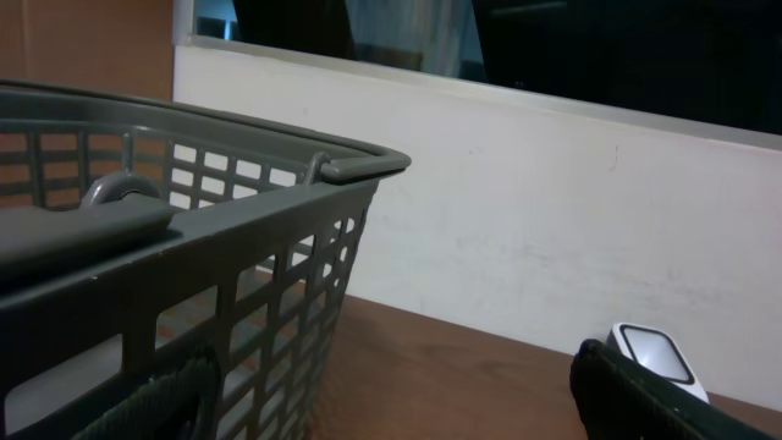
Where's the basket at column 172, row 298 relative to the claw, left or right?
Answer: Left
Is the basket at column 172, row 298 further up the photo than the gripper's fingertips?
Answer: Yes
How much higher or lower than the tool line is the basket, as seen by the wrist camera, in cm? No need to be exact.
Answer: Up by 2 cm
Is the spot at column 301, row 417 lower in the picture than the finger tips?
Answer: Yes
